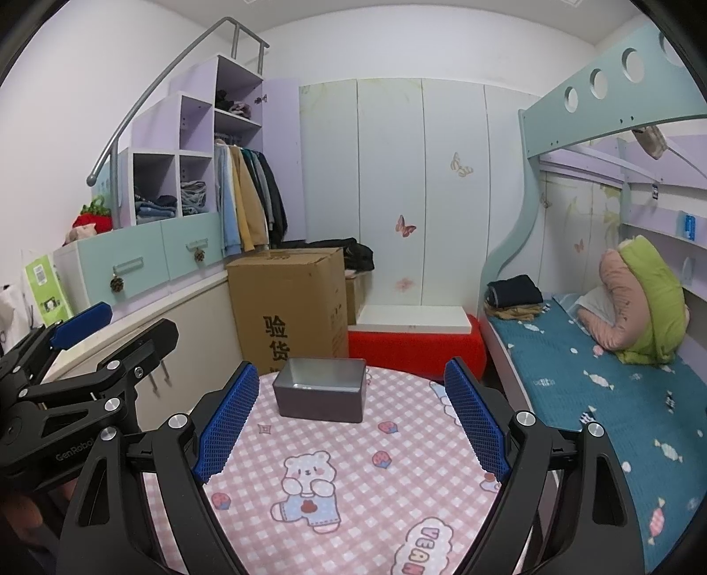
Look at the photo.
Which sits in front relative to the camera, the surface at (x=143, y=386) or the tin at (x=321, y=395)?
A. the tin at (x=321, y=395) B. the surface at (x=143, y=386)

A. the tin at (x=321, y=395)

What depth does the camera see the surface at (x=345, y=178) at?
A. 159 cm B. 95 cm

A. 159 cm

How far off is the surface at (x=354, y=132) from whoever took this picture?
A. 148 cm B. 81 cm

A. 148 cm

Identify the one closer to the camera: the surface at (x=353, y=245) or the surface at (x=240, y=199).
A. the surface at (x=353, y=245) B. the surface at (x=240, y=199)

B. the surface at (x=240, y=199)

Compute the depth of the surface at (x=529, y=189) in camera coordinates.
A. 70 cm B. 132 cm C. 37 cm

B. 132 cm

Depth of the surface at (x=387, y=76) from the viewer?
A. 252 cm B. 35 cm C. 68 cm D. 131 cm

D. 131 cm

